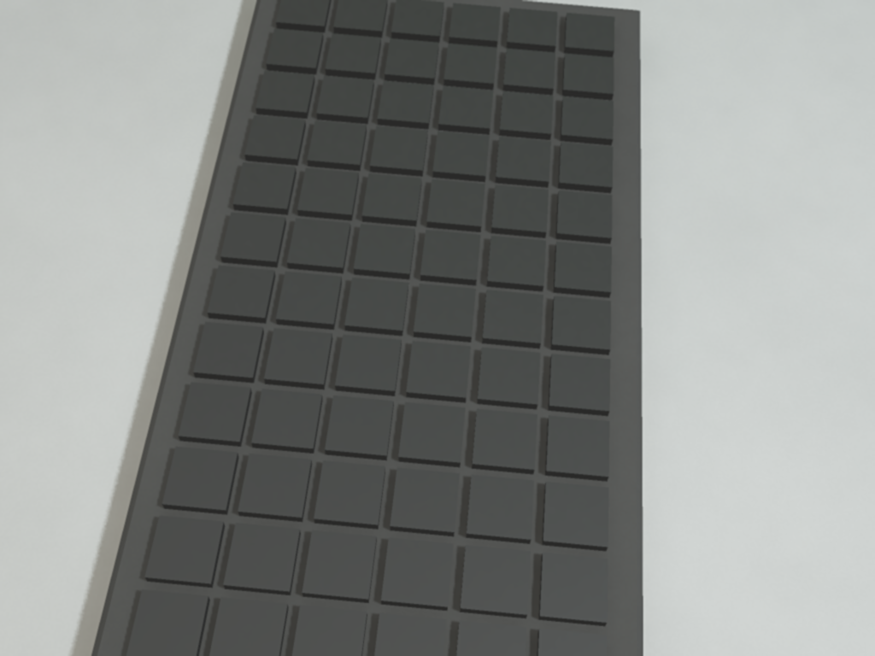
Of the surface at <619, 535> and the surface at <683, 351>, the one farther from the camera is the surface at <683, 351>.
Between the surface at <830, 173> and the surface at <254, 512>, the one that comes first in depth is the surface at <254, 512>.
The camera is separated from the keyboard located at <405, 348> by 31.4 cm.
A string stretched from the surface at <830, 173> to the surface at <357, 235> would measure 15.6 cm.
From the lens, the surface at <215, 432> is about 29.6 cm away.
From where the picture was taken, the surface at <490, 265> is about 32.6 cm away.
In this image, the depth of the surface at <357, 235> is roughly 33.4 cm.
